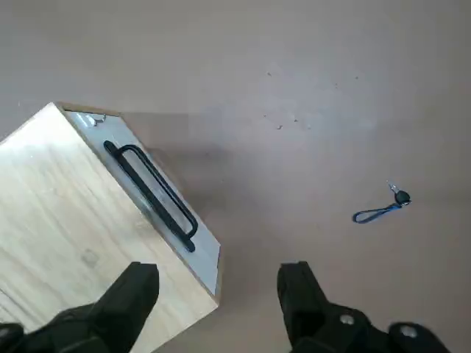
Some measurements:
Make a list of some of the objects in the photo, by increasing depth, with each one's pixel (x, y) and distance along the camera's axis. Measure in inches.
1. wooden box: [82, 200], 14.5 in
2. key with blue lanyard: [402, 198], 23.1 in

